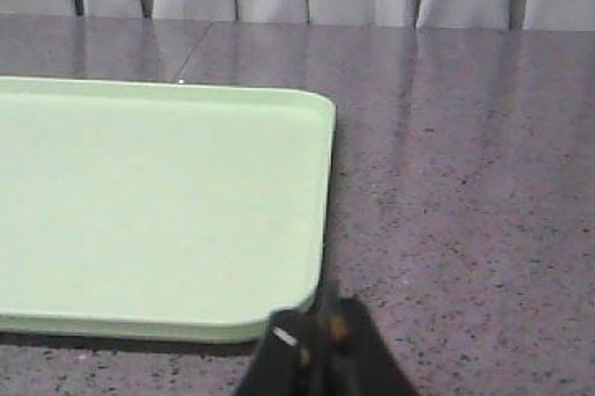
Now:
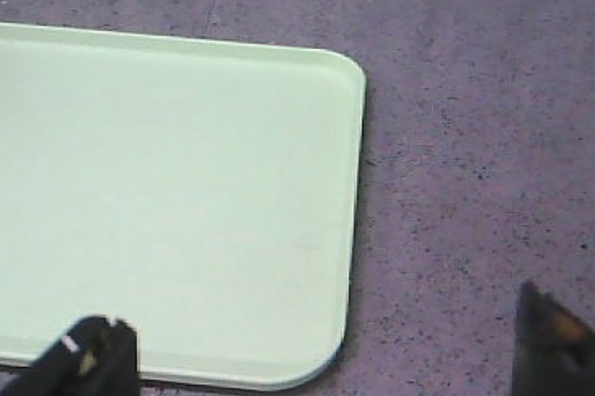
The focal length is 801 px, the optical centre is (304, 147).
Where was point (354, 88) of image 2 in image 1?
[323, 120]
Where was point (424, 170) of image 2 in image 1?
[403, 178]
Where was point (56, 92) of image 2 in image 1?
[3, 125]
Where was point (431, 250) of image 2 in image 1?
[415, 235]
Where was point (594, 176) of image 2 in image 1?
[587, 182]
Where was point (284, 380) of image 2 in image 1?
[245, 328]
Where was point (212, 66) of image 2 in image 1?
[174, 109]
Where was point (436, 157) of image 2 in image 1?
[414, 169]
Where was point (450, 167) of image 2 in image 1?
[431, 176]
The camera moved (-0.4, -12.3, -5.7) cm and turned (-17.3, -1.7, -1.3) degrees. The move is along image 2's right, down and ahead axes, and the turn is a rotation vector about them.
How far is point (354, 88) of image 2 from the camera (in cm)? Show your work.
Same point in image 1: (323, 120)
Lens distortion: small
With the camera's turn undone = (323, 120) rotated by (17.3, 1.7, 1.3) degrees = (352, -132)
Disparity in y = -132 − 88 = -220 px
Pixels from centre = -132 − 147 = -279 px
Depth = (focal length × move down − pixels from centre × move ahead) ÷ disparity = (801 × (-12.3) − (-279) × (-5.7)) ÷ (-220) = (-9852.3 − 1590.3) ÷ (-220) = -11442.6 ÷ (-220) = 52.0 cm
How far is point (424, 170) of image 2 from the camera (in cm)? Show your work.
Same point in image 1: (403, 178)
Lens distortion: small
With the camera's turn undone = (403, 178) rotated by (17.3, 1.7, 1.3) degrees = (433, -67)
Disparity in y = -67 − 170 = -237 px
Pixels from centre = -67 − 147 = -214 px
Depth = (focal length × move down − pixels from centre × move ahead) ÷ disparity = (801 × (-12.3) − (-214) × (-5.7)) ÷ (-237) = (-9852.3 − 1219.8) ÷ (-237) = -11072.1 ÷ (-237) = 46.7 cm
